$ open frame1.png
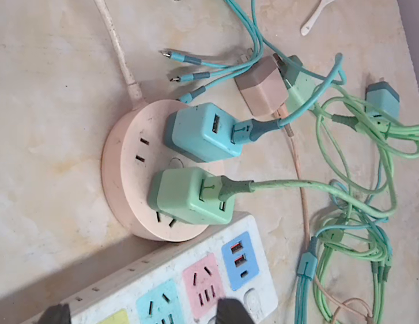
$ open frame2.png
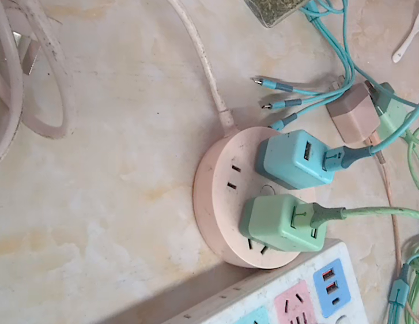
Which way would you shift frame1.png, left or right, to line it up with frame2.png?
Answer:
Right
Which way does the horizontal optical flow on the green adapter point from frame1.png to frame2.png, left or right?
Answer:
Right
